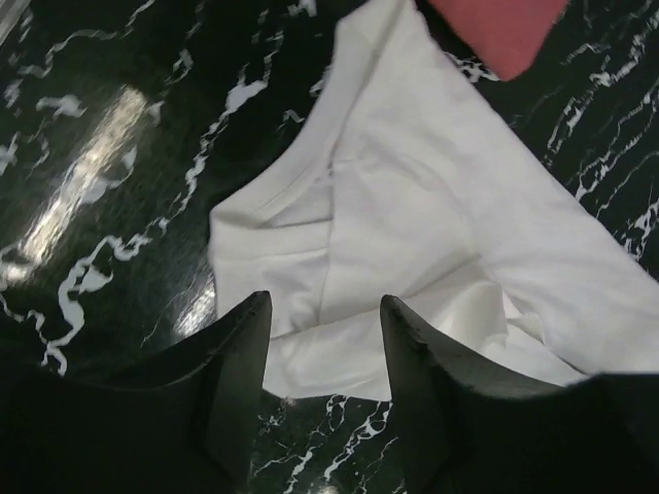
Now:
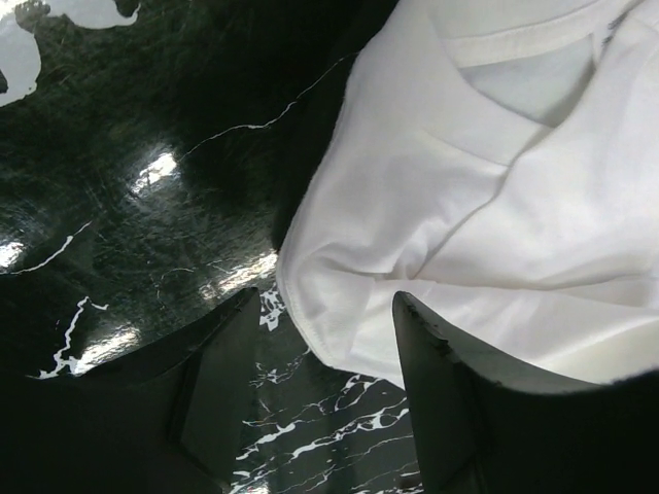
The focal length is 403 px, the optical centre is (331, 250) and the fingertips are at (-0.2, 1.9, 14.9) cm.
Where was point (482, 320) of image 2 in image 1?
[361, 336]
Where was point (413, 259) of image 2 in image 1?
[304, 317]
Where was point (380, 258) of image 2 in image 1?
[278, 326]
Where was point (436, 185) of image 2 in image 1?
[289, 275]
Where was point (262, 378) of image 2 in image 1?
[267, 425]
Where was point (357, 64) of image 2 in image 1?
[208, 249]
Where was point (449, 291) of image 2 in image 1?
[332, 327]
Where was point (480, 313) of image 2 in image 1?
[359, 331]
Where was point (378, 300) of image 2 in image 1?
[289, 349]
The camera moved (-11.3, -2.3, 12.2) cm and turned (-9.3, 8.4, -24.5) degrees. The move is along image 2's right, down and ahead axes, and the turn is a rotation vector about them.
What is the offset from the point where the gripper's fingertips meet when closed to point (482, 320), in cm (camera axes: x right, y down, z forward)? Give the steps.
In image 1: (361, 336)
Lens distortion: small
Corrected for the turn = (361, 336) rotated by (9.3, -8.4, 24.5) degrees = (279, 264)
Disparity in x = 279 - 482 = -203 px
Pixels from centre = 279 - 331 = -52 px
Depth = (focal length * move right - pixels from centre * move ahead) / disparity = (403 * (-11.3) - (-52) * 12.2) / (-203) = (-4553.9 - (-634.4)) / (-203) = -3919.5 / (-203) = 19.3 cm
Right of the camera = (x - centre x) * depth / focal length = (482 - 331) * 19.3 / 403 = 7.2 cm
Down from the camera = (y - centre y) * depth / focal length = (320 - 250) * 19.3 / 403 = 3.4 cm
Offset = (right, down, depth) - fingertips = (7.2, 3.4, 19.3) - (-0.2, 1.9, 14.9) = (7.4, 1.5, 4.4) cm
If I closed now, would that point be between the fingertips? no
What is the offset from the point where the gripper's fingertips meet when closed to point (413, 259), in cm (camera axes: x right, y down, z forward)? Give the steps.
In image 1: (304, 317)
Lens distortion: small
Corrected for the turn = (304, 317) rotated by (9.3, -8.4, 24.5) degrees = (234, 224)
Disparity in x = 234 - 413 = -179 px
Pixels from centre = 234 - 331 = -97 px
Depth = (focal length * move right - pixels from centre * move ahead) / disparity = (403 * (-11.3) - (-97) * 12.2) / (-179) = (-4553.9 - (-1183.4)) / (-179) = -3370.5 / (-179) = 18.8 cm
Right of the camera = (x - centre x) * depth / focal length = (413 - 331) * 18.8 / 403 = 3.8 cm
Down from the camera = (y - centre y) * depth / focal length = (259 - 250) * 18.8 / 403 = 0.4 cm
Offset = (right, down, depth) - fingertips = (3.8, 0.4, 18.8) - (-0.2, 1.9, 14.9) = (4.0, -1.5, 3.9) cm
If I closed now, would that point be between the fingertips? no
